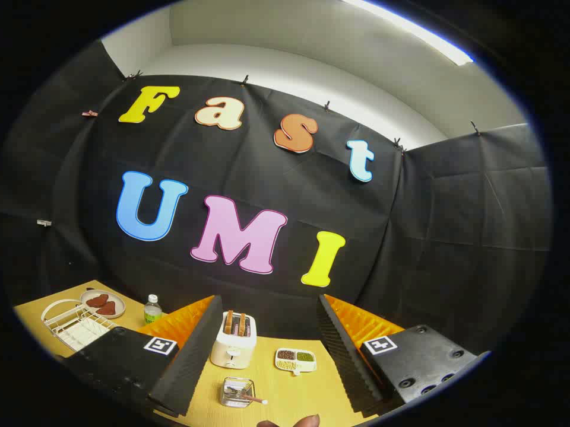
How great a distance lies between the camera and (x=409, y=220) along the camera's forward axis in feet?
2.957

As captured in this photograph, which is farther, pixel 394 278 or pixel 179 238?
pixel 394 278

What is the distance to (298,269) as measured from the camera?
82.9cm

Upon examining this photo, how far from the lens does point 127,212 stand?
2.080 ft

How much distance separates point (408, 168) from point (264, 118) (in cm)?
91.4

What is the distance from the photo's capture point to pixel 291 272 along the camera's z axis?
0.819 metres

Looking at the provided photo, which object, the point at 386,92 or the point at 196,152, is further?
the point at 386,92

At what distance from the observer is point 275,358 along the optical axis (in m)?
0.487

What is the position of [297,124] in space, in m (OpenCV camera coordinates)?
(0.070, -0.517, 0.894)

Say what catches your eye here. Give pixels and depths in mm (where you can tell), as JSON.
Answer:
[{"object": "wooden table", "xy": [298, 394]}, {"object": "white dish rack", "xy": [75, 324]}, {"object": "small wire basket", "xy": [237, 392]}, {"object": "plate", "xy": [118, 302]}, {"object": "small bottle", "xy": [152, 308], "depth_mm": 408}, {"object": "white toaster", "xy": [234, 340], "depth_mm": 404}]

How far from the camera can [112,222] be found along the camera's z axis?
60.5 cm

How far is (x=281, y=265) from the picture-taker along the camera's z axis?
80.9 cm

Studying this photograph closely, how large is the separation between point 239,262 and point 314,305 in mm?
441

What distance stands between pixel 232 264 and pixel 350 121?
1.085 m

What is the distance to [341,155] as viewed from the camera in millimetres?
948

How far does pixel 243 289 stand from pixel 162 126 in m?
0.952

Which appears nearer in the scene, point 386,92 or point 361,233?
point 361,233

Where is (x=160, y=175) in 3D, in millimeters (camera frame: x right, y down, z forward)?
(-526, -192, 695)
